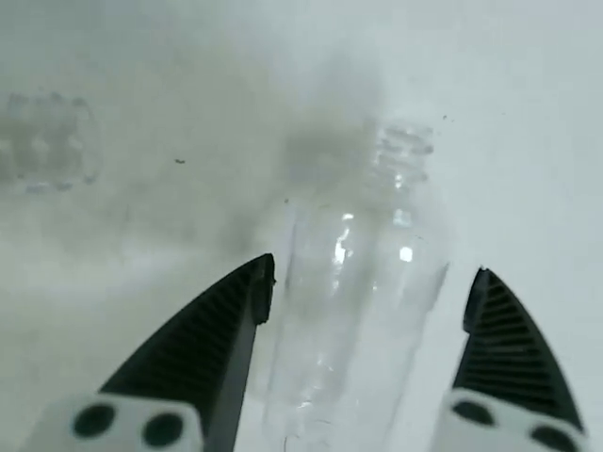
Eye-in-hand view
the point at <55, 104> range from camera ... 111 millimeters
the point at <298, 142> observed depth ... 127 millimeters
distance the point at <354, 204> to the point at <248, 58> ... 53 millimeters
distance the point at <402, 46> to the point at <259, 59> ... 41 millimeters
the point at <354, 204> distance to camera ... 135 millimeters
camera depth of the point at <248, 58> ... 117 millimeters
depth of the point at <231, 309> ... 109 millimeters
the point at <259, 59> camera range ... 117 millimeters
